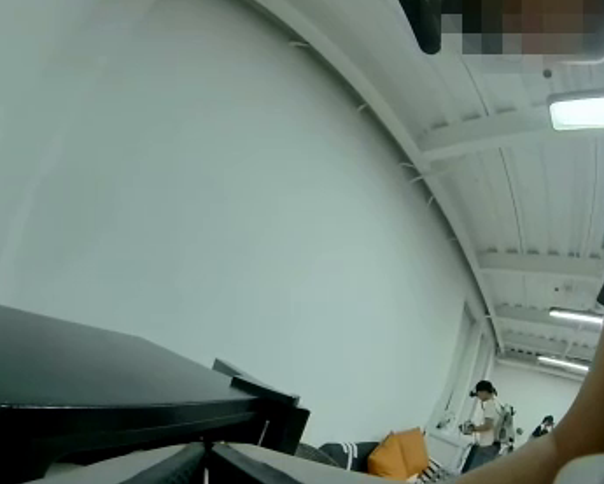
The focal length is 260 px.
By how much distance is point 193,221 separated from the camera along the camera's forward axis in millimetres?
891

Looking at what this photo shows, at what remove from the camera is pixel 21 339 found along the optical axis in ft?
0.461

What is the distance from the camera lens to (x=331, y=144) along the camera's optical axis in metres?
1.509

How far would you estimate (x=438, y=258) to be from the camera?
8.146ft

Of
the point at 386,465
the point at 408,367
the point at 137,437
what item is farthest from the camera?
the point at 408,367

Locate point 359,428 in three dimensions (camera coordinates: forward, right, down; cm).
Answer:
(156.5, 47.4, 119.9)

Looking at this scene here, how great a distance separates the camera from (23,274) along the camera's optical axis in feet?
1.531

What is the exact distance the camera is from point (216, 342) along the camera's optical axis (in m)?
0.894

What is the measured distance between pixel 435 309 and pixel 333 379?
1.466 meters

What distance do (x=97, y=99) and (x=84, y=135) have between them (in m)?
0.149

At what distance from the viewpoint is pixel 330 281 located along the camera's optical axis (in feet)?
4.526

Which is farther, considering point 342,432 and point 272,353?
point 342,432

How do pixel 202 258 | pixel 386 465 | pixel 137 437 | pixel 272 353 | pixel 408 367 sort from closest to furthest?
pixel 137 437 < pixel 202 258 < pixel 272 353 < pixel 386 465 < pixel 408 367

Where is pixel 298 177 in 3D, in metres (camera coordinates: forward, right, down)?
(1.293, -0.010, -0.296)

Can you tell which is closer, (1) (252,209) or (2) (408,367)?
(1) (252,209)

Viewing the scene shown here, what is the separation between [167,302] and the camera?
0.780 meters

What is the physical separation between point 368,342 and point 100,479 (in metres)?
1.726

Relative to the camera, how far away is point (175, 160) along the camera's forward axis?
87.5 centimetres

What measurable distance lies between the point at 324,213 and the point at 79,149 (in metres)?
1.086

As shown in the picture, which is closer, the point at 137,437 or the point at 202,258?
the point at 137,437

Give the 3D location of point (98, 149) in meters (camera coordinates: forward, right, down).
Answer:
(0.684, -0.600, -0.335)

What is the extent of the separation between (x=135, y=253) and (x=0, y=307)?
1.750ft

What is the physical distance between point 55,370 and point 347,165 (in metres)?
1.612
